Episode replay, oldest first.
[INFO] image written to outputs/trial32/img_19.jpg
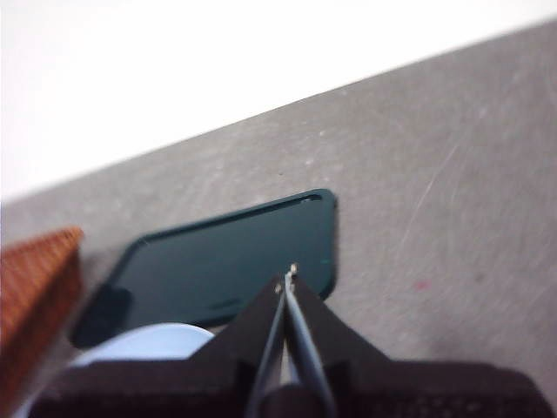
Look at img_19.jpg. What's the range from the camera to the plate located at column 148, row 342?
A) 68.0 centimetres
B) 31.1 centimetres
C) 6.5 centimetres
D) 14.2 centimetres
B
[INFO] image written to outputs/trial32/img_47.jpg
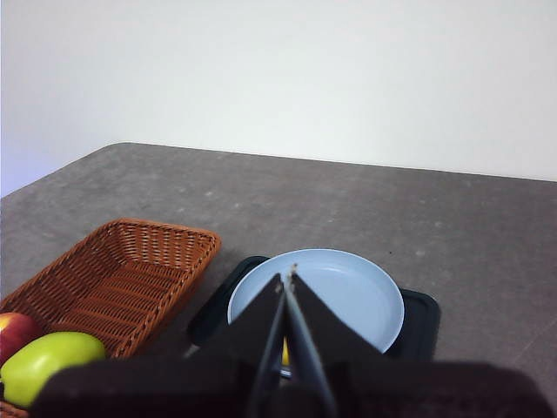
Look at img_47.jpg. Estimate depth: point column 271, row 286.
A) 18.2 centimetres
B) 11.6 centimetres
B
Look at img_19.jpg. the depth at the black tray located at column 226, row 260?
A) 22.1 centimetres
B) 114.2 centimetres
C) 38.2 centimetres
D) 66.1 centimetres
C
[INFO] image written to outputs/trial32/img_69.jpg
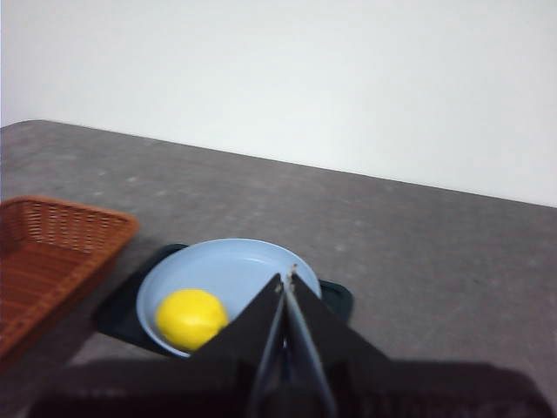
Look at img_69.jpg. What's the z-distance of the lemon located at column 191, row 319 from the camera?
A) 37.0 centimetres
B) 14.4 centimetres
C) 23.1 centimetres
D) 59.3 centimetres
A
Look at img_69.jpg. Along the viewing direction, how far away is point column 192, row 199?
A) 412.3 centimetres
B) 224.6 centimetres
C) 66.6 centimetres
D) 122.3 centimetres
C
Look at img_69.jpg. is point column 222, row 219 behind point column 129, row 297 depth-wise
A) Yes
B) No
A
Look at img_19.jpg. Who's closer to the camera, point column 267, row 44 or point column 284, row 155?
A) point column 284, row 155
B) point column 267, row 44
A
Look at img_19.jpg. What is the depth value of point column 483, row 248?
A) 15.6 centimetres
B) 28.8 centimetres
B
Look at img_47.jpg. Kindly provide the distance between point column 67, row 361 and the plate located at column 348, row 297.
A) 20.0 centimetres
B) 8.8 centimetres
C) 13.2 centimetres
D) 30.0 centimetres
D
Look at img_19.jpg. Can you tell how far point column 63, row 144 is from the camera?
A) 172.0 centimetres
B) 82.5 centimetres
B
